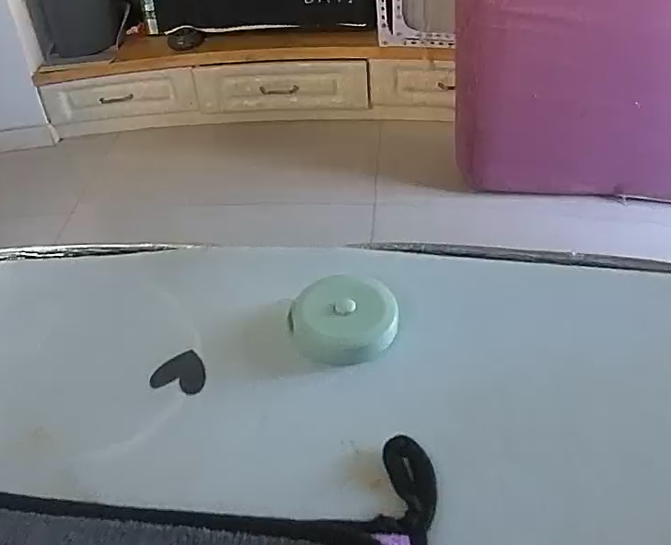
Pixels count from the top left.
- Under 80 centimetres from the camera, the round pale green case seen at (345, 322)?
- Yes.
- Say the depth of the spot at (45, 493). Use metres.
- 0.269 metres.
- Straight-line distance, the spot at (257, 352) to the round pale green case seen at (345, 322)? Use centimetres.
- 4.4 centimetres.
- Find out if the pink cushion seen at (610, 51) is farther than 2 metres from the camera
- No.
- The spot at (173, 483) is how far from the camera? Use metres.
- 0.271 metres.
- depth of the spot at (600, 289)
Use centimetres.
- 34.3 centimetres.
